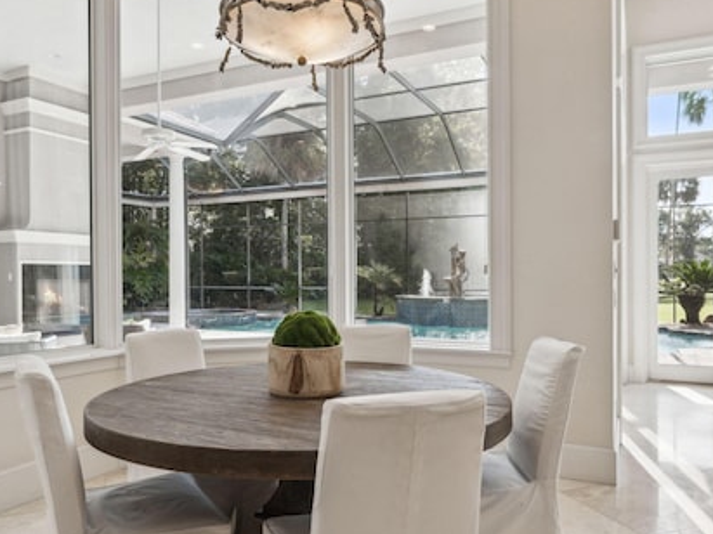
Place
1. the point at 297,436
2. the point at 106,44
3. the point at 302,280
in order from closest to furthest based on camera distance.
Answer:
the point at 297,436 → the point at 106,44 → the point at 302,280

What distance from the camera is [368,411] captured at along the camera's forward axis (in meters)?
1.28

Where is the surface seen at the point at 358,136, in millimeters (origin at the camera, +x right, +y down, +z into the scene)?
(9, -903, 4272)

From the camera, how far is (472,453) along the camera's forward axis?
1398 mm

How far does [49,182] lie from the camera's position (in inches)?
133

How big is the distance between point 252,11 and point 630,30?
5288 millimetres

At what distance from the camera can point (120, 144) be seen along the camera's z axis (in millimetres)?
3671

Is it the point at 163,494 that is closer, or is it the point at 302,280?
the point at 163,494

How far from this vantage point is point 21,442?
2.97 metres

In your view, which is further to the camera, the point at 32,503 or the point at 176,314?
the point at 176,314

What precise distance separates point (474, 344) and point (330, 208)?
1.34 m

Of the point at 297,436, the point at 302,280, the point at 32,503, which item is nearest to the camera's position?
the point at 297,436

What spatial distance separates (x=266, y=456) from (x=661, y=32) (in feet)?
20.6

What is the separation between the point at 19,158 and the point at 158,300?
122 cm

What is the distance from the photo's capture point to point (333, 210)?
4.23m

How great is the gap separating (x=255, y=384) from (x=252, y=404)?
33 cm

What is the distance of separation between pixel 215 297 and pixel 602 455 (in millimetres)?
2623

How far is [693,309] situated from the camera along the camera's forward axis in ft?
20.3

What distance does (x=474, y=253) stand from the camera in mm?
3989

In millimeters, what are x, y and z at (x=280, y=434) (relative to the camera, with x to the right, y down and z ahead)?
(-199, 436, 1571)

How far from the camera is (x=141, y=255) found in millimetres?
3869

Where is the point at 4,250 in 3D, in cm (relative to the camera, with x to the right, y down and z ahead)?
(-183, -8, 312)
